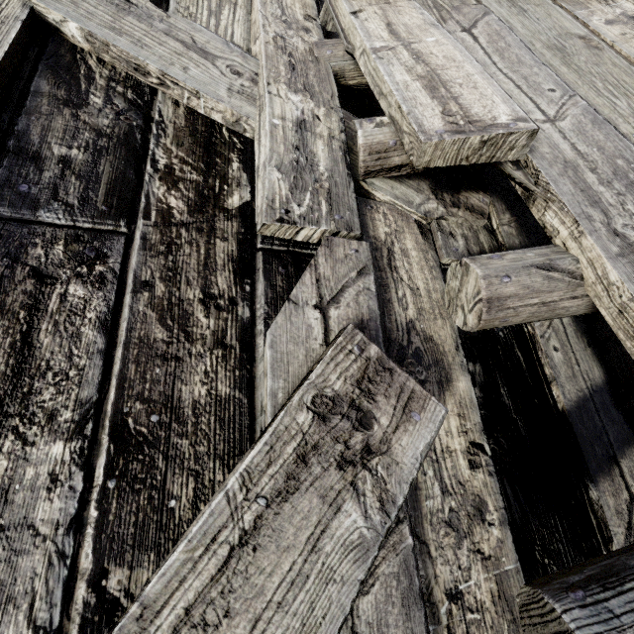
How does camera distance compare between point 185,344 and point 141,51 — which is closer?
point 185,344

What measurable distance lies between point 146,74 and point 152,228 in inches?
41.6

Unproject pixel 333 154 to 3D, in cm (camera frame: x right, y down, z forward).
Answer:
(10, -101, 196)

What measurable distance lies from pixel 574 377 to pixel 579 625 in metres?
1.55

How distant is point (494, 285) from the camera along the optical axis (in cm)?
137

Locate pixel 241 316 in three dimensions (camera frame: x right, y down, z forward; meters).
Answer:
(-0.37, 0.00, 1.53)

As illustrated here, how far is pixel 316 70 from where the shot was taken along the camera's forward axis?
2299 millimetres

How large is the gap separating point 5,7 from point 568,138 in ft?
10.0

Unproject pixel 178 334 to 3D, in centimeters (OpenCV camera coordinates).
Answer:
(-61, 8, 141)

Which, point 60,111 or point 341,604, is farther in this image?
point 60,111

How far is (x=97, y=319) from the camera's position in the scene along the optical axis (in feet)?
4.36

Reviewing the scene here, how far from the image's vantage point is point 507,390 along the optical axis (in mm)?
1867

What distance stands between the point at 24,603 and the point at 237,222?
1.65m

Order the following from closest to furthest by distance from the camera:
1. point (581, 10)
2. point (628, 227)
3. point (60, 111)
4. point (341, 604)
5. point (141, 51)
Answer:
point (341, 604), point (628, 227), point (60, 111), point (141, 51), point (581, 10)

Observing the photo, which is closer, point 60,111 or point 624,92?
point 60,111

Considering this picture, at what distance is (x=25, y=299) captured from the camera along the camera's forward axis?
4.18 feet

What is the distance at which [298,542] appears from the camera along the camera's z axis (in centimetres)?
103

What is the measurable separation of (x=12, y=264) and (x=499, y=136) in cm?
221

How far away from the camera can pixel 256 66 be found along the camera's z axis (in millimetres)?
2111

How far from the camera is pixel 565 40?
2285 millimetres

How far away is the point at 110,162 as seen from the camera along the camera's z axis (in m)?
1.63

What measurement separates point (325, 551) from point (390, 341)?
982 millimetres

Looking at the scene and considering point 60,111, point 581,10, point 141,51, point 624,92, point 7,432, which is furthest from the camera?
point 581,10
